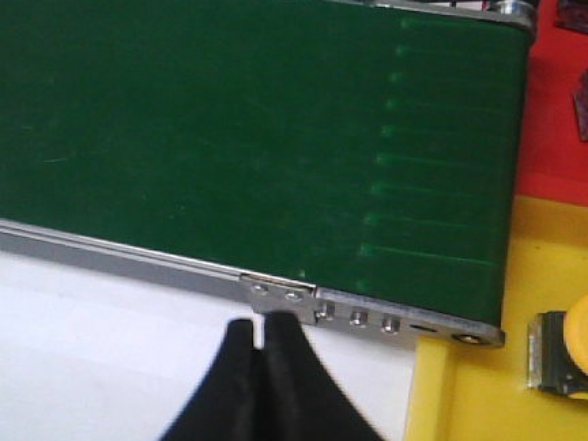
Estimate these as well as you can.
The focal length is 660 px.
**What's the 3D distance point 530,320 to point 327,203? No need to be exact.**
13 cm.

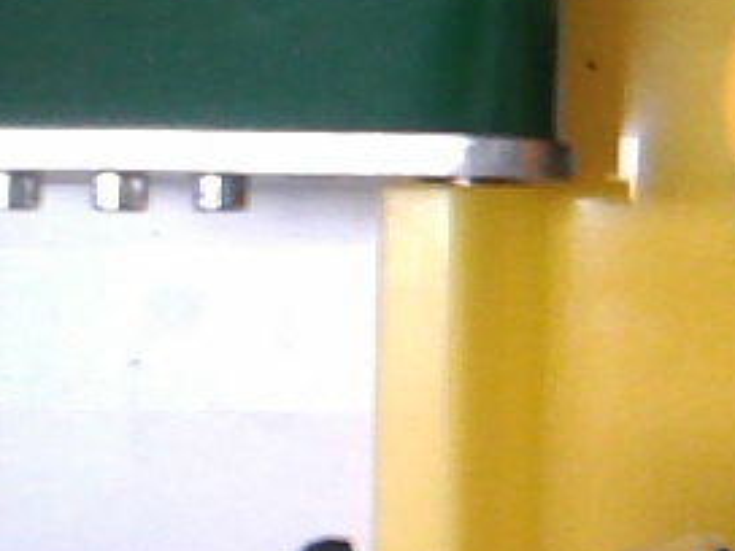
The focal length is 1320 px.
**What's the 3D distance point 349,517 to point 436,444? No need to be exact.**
4 cm.

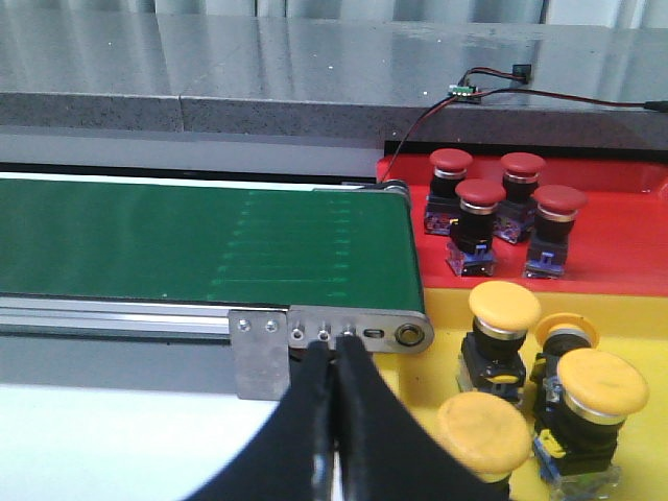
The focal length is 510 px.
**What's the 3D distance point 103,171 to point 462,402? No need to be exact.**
56 cm.

